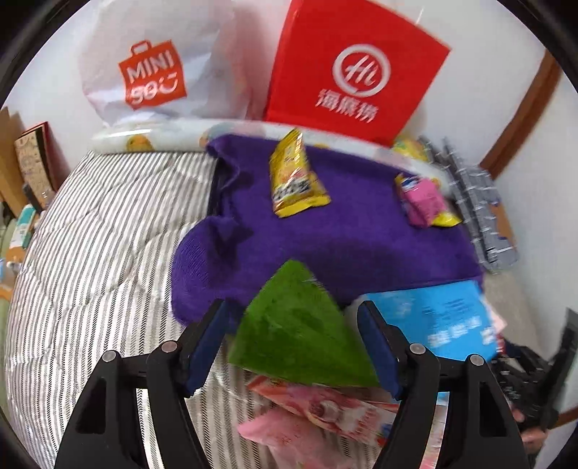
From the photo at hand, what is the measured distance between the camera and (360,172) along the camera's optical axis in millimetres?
302

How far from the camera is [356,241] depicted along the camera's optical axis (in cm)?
23.3

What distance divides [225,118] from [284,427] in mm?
342

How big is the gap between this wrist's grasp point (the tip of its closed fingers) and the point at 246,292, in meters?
0.029

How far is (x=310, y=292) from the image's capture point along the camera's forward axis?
0.122 m

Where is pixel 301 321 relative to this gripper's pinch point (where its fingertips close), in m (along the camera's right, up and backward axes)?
(0.004, -0.005, 0.021)

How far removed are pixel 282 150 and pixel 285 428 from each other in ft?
0.802

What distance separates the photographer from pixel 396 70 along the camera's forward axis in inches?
8.94

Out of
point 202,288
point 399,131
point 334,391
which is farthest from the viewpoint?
point 399,131

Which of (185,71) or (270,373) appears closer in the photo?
(270,373)

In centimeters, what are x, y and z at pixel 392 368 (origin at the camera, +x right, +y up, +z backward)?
(3.6, -4.4, -6.6)

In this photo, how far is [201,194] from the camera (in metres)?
0.222

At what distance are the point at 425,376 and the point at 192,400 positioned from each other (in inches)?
5.54

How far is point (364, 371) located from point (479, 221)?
1.280 feet

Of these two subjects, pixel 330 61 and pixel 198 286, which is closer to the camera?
pixel 198 286

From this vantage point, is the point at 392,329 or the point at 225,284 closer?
the point at 392,329

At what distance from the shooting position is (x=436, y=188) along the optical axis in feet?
0.845

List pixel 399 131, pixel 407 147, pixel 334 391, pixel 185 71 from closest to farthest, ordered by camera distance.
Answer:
pixel 334 391 < pixel 185 71 < pixel 399 131 < pixel 407 147

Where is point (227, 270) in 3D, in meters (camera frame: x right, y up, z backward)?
(-0.052, -0.019, -0.167)

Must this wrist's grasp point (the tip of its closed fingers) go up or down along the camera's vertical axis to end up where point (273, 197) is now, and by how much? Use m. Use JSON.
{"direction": "up", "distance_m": 0.084}

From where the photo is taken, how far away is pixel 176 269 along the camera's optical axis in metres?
0.131

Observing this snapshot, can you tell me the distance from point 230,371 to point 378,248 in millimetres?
194

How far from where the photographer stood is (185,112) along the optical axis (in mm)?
228

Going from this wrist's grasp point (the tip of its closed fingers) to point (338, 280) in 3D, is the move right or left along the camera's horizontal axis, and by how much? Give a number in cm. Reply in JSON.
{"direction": "right", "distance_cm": 4.1}

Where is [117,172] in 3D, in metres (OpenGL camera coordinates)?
(-0.225, 0.093, -0.207)

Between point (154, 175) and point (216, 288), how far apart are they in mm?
187

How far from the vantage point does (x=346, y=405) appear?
0.096m
